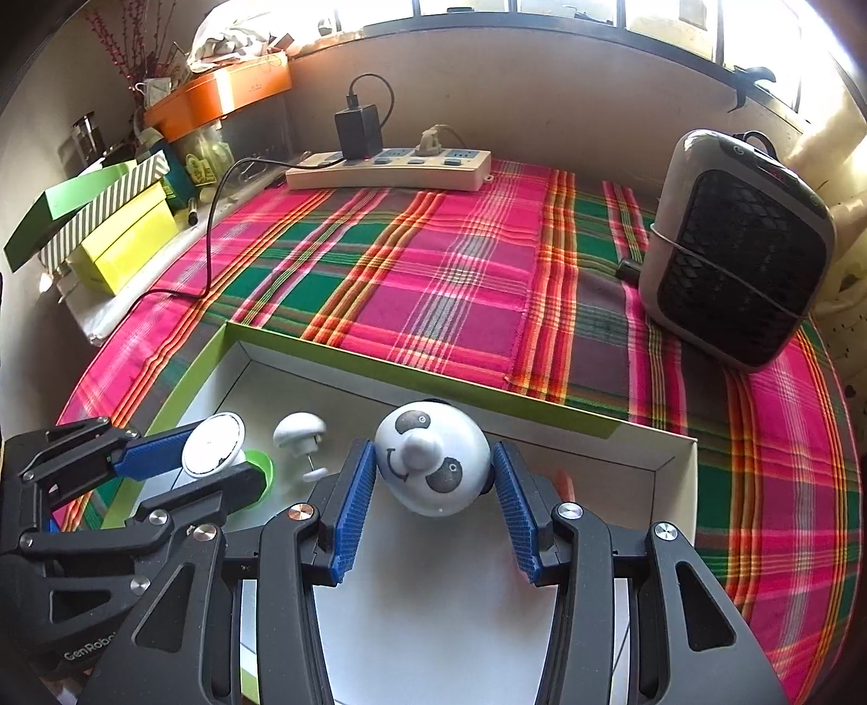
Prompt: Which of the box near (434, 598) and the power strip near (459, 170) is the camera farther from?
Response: the power strip

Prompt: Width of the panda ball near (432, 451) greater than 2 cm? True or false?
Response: true

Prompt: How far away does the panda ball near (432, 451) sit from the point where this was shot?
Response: 11 cm

